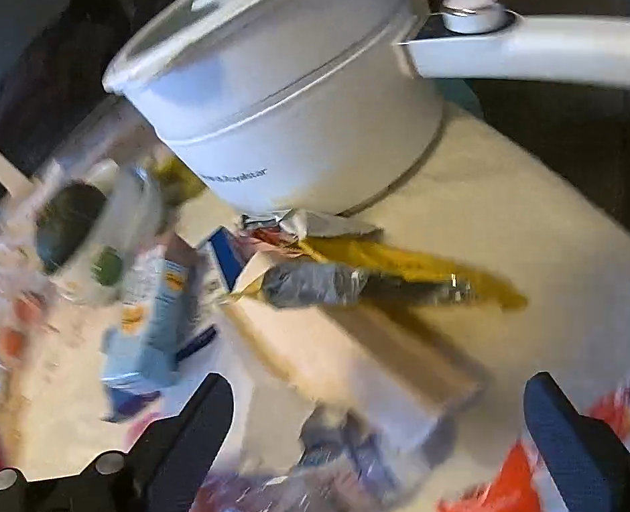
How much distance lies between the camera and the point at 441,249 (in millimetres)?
257

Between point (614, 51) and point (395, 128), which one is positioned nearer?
point (614, 51)

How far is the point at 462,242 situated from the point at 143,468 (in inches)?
8.95

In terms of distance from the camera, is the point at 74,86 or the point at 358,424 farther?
the point at 74,86

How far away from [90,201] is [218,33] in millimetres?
288

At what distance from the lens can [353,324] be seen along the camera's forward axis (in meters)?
0.187

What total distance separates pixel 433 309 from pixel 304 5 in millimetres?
186

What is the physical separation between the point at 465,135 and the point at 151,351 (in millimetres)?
280

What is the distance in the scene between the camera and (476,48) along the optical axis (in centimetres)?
20.1

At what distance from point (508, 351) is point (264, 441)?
13.3 cm

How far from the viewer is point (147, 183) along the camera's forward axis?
421 mm

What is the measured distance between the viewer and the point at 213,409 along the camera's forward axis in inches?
3.95

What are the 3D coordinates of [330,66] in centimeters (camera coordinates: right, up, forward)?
(0.6, 10.7, 21.8)

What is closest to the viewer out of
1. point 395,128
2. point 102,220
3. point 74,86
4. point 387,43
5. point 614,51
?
point 614,51

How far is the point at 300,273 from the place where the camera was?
7.72 inches

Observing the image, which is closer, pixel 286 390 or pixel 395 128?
pixel 286 390

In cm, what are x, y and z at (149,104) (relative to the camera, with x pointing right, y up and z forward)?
(-10.9, 9.5, 23.7)

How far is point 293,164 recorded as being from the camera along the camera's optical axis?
26.3 centimetres

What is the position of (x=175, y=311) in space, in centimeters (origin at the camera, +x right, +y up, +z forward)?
(-10.1, -3.8, 28.2)

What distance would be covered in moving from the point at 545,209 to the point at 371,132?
124mm

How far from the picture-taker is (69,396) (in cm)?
38.2

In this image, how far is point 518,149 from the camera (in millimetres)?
269

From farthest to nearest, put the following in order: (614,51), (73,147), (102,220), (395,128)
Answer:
(73,147) > (102,220) > (395,128) > (614,51)
